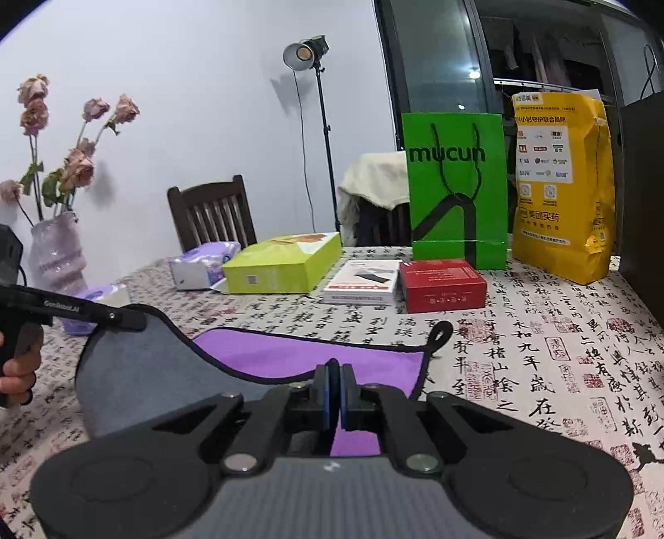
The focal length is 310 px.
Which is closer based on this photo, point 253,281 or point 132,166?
point 253,281

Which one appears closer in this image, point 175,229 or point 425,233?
point 425,233

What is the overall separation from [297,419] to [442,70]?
218.3cm

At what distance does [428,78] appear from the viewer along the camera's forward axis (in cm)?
155.6

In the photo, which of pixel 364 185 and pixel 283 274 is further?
pixel 364 185

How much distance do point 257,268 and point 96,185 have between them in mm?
663

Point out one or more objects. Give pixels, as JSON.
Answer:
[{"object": "vase", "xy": [58, 257]}, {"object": "grey underside", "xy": [137, 369]}]

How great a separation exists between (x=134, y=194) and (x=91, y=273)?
0.295 meters

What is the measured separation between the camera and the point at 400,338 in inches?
12.93

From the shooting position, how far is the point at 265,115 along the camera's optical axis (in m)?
1.431

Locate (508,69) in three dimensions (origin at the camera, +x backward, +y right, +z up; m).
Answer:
(-1.998, 1.680, 2.212)

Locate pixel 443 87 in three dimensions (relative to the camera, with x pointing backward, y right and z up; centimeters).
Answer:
(-155.5, 70.2, 135.9)

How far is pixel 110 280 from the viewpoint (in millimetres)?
746

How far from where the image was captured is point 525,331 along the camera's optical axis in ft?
0.986

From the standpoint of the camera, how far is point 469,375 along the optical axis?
0.255 meters

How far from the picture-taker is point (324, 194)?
1.762 m

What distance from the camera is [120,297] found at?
0.463 meters

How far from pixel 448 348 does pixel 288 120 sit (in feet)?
5.855
